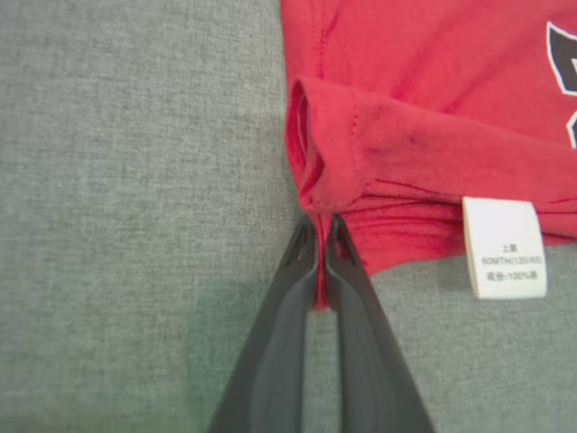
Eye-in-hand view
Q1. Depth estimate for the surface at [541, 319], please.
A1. 0.107 m or so.

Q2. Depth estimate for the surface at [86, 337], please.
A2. 0.084 m or so.

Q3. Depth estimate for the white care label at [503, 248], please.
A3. 0.088 m or so.

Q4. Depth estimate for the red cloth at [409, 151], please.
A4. 0.091 m or so.

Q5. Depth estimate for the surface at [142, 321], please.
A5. 0.087 m or so.

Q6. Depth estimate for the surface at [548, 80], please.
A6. 0.128 m or so.

